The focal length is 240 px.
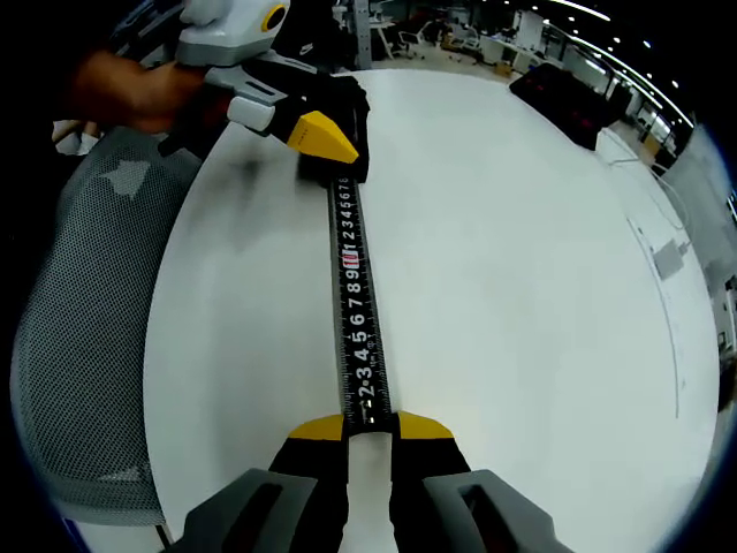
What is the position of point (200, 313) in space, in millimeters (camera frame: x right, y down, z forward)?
(-131, 16, 155)

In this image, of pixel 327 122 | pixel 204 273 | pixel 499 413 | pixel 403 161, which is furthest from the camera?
pixel 403 161

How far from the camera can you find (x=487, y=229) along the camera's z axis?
0.16 m

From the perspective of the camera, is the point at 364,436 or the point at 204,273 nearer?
the point at 364,436

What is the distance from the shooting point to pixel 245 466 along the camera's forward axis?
0.370ft

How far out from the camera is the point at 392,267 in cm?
15.7

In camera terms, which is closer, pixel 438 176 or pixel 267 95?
pixel 267 95

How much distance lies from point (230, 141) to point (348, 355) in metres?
0.35

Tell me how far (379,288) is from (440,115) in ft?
0.83

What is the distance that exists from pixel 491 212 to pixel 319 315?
149 mm

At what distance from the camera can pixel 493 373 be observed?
12.7 centimetres

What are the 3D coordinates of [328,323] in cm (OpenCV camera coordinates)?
(-2.6, 1.9, 14.7)

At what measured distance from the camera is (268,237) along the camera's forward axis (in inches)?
6.92

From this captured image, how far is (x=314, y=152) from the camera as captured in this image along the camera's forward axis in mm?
152

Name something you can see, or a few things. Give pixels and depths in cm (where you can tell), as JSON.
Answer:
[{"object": "blade", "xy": [351, 277], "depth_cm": 14.0}, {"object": "mesh chair", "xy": [81, 347]}]

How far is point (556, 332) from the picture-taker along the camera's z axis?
13.2cm

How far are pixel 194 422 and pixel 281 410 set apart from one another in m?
0.08

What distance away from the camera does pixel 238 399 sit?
0.13 metres
